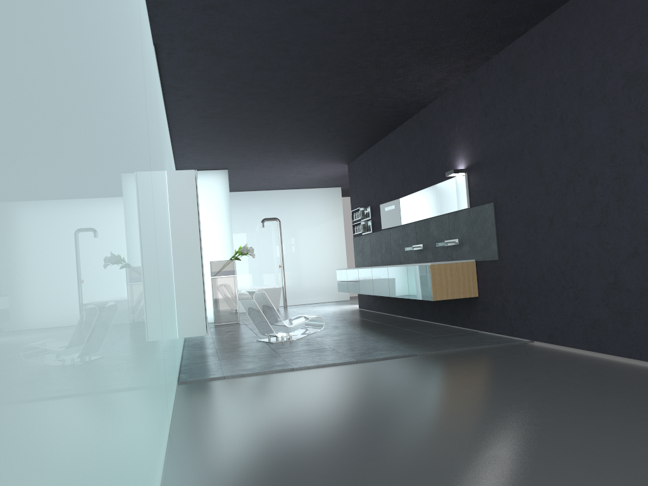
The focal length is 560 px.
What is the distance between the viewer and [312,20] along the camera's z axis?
6017 mm

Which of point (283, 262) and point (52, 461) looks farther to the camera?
point (283, 262)

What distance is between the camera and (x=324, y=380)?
5.75 m

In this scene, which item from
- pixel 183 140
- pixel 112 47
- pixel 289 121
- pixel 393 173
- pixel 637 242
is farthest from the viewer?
pixel 393 173

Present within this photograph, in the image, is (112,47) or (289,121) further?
(289,121)

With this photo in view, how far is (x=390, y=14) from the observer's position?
6.01 m

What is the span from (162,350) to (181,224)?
3.50 m

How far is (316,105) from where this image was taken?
30.0 ft

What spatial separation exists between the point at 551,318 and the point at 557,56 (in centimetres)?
302

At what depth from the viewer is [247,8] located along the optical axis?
18.5 feet

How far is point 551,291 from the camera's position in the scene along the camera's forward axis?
6.67 metres

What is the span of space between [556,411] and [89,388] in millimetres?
3548

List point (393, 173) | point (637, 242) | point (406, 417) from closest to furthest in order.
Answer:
point (406, 417), point (637, 242), point (393, 173)

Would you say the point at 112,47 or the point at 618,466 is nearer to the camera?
the point at 112,47

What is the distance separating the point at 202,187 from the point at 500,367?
389 inches

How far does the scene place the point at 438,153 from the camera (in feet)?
30.9

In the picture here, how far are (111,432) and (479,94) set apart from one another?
749 cm

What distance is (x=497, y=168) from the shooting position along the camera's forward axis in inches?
301

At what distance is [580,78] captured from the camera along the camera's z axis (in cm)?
594

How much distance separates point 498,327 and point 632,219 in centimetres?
291

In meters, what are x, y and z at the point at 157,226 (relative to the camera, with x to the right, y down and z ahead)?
(-1.36, -0.23, 4.57)

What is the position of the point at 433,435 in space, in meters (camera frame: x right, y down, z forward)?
(0.72, 1.18, 3.67)

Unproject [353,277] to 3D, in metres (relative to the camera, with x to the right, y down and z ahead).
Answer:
(0.64, 0.49, 12.24)
